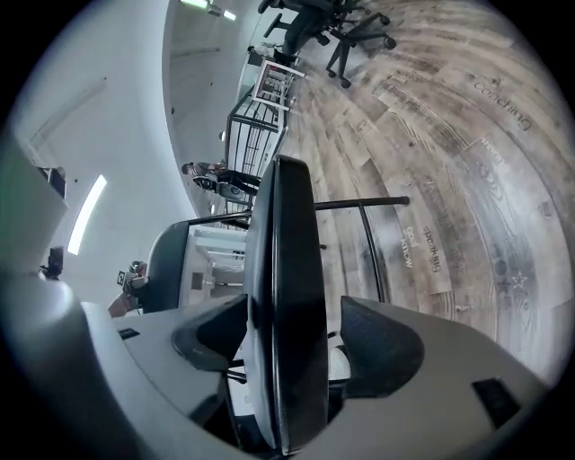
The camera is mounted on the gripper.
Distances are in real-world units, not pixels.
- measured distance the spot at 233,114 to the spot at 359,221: 267.8 centimetres
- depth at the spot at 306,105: 127.2 centimetres
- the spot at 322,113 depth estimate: 91.7 centimetres
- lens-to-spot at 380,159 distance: 44.5 centimetres
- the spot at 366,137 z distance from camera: 51.3 centimetres
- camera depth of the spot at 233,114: 182.9 centimetres
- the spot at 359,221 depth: 52.8 centimetres
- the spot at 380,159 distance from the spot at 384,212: 21.8 centimetres
